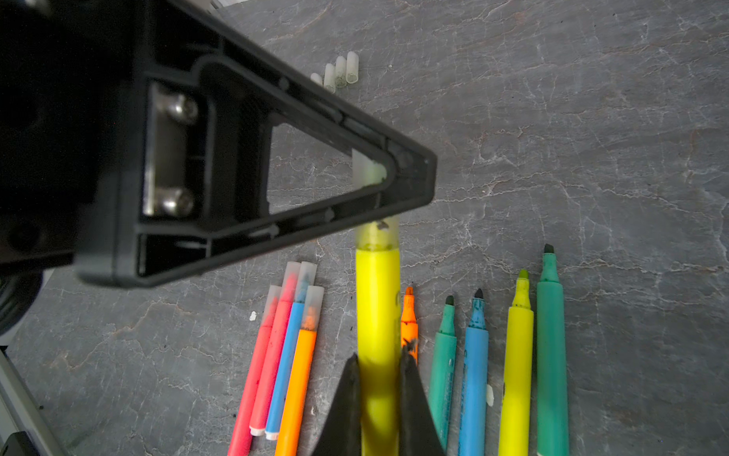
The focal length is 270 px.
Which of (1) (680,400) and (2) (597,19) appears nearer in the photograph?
(1) (680,400)

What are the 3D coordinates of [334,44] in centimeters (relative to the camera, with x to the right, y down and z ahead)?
(-4.2, -24.5, 37.8)

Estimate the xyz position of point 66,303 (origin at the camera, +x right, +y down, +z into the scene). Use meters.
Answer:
(-0.448, 0.106, 0.431)

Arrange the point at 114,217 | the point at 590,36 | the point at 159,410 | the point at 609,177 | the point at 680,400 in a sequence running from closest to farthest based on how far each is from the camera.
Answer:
the point at 114,217 < the point at 680,400 < the point at 609,177 < the point at 590,36 < the point at 159,410

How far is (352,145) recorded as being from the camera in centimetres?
7.8

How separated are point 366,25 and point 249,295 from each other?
358 mm

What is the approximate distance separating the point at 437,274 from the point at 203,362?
25.2 cm

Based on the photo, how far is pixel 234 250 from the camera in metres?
0.069

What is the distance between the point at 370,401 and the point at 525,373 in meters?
0.128

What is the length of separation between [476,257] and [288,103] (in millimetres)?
180

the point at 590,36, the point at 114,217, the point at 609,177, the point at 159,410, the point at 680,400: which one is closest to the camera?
the point at 114,217

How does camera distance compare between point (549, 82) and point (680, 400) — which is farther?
point (549, 82)

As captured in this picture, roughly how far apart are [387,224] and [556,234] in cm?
16.5

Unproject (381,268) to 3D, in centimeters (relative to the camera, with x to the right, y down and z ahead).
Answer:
(0.6, 1.2, 8.8)

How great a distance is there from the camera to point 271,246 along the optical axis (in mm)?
74

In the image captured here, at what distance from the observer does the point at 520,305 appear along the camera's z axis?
6.78 inches

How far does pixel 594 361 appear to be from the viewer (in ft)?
0.516

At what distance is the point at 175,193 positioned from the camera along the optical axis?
65 millimetres

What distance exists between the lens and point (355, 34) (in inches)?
14.38

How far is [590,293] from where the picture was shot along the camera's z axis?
16.9 centimetres

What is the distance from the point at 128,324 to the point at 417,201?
0.433 metres

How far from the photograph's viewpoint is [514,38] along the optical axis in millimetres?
258

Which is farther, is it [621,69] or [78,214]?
[621,69]
